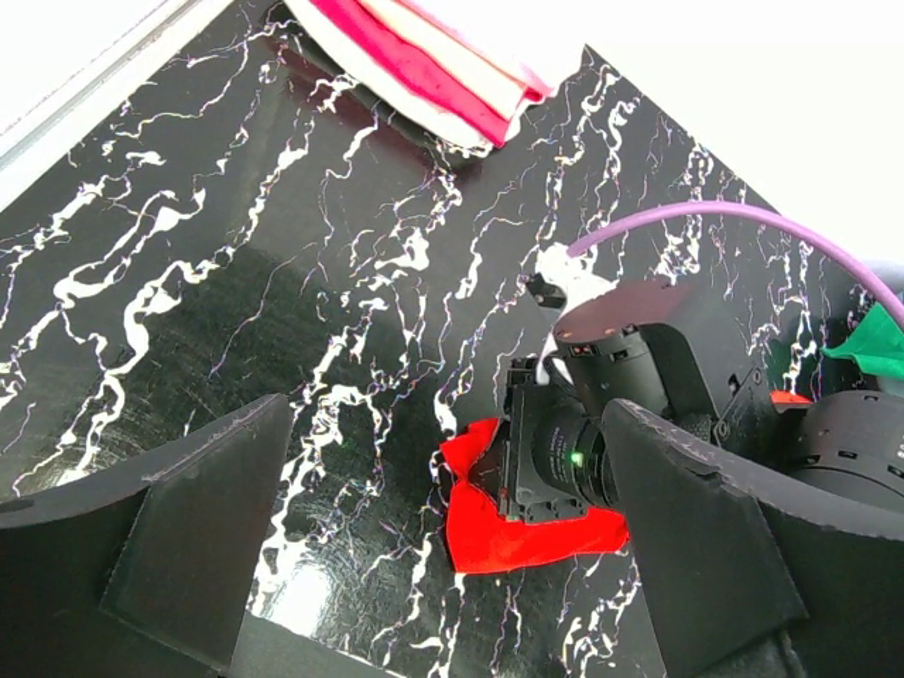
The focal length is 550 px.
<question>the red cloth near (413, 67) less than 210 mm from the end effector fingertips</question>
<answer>No.</answer>
